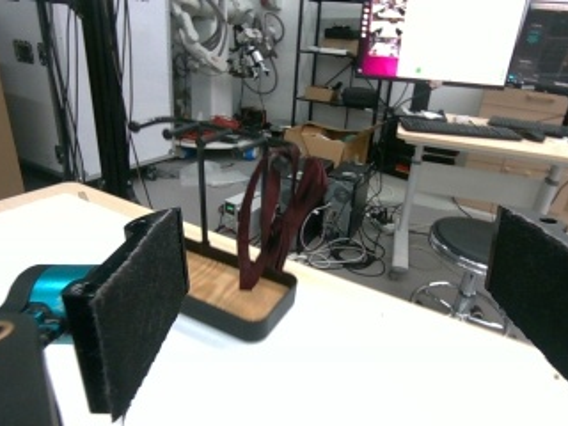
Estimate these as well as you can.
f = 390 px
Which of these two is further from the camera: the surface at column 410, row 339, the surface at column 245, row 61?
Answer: The surface at column 245, row 61
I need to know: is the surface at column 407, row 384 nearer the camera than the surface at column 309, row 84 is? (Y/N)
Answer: Y
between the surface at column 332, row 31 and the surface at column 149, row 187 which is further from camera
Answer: The surface at column 332, row 31
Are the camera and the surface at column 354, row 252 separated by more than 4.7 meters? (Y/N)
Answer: N
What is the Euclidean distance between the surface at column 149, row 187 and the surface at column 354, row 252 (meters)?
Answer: Roughly 1.4 meters
